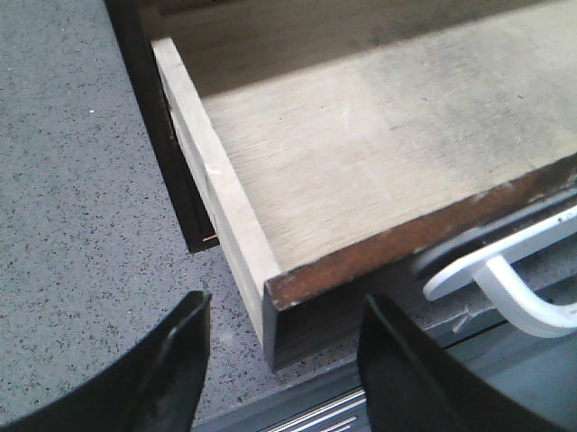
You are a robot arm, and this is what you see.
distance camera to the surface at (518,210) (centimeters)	13.8
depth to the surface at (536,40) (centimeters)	29.0
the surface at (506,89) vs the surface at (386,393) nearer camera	surface at (386,393)
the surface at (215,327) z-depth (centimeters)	30.2
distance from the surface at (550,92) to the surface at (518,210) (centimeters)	16.7
